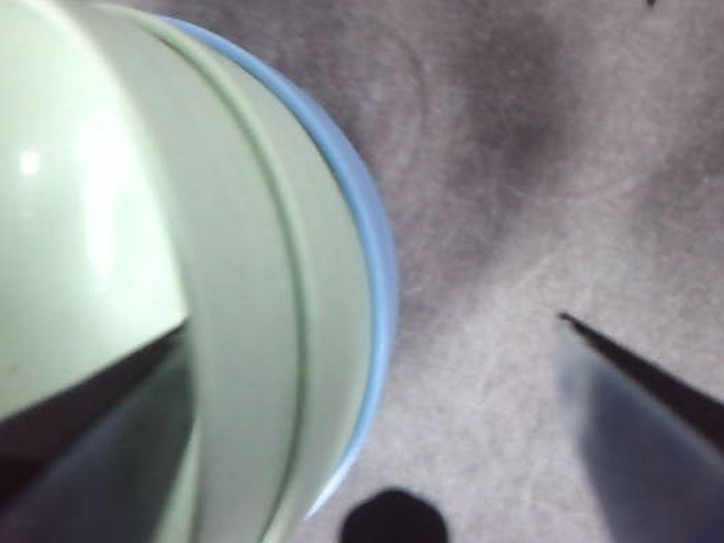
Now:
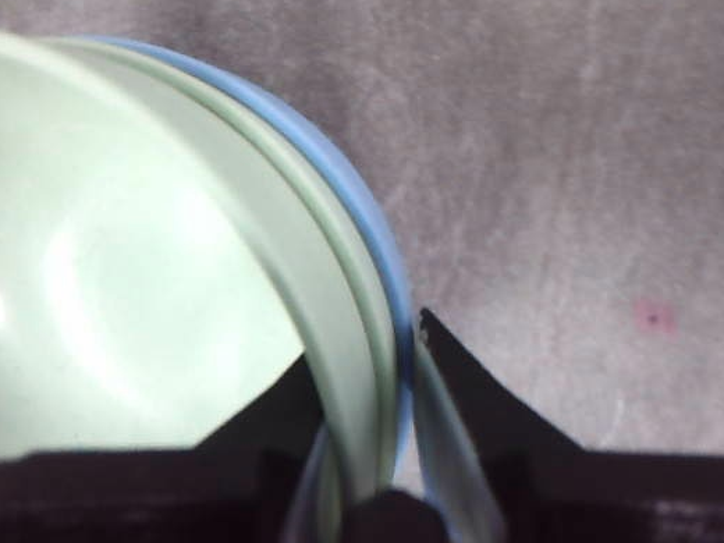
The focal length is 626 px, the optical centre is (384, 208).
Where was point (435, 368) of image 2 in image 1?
on the gripper
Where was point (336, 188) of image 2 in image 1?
moved
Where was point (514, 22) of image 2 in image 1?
out of view
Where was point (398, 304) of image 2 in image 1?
moved
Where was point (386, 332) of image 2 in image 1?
moved
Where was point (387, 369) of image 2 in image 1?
moved
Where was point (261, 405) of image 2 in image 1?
on the gripper
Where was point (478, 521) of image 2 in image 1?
on the gripper
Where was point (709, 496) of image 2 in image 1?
on the gripper
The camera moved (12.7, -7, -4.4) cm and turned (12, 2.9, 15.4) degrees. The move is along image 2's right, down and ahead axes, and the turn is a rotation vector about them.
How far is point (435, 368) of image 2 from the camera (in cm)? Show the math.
Same point in image 1: it moves with the camera, so can't triangulate
Depth ≈ 10.4 cm
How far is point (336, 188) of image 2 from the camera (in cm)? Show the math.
Same point in image 1: it moved, so can't triangulate
Depth ≈ 11.4 cm
